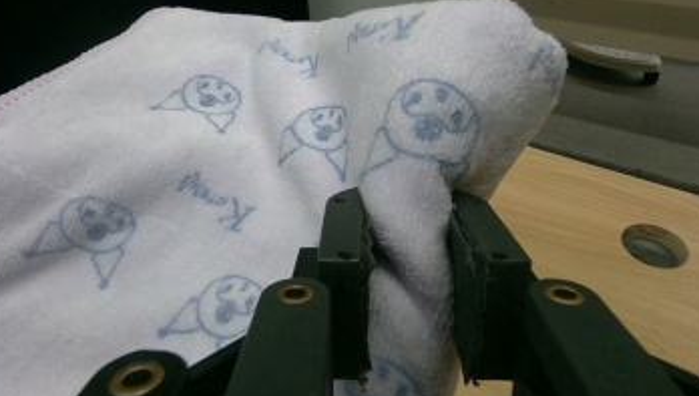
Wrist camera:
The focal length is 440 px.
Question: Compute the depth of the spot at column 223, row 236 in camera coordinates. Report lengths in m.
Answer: 0.109 m

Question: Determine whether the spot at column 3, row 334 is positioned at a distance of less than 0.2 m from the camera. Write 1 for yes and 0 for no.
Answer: 1

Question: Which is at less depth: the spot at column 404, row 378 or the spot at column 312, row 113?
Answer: the spot at column 404, row 378

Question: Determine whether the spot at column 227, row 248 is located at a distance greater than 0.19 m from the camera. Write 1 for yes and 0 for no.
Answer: 0

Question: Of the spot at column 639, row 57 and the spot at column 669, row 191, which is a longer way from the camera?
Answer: the spot at column 639, row 57

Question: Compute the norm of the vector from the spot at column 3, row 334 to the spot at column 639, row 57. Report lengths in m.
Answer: 1.910 m

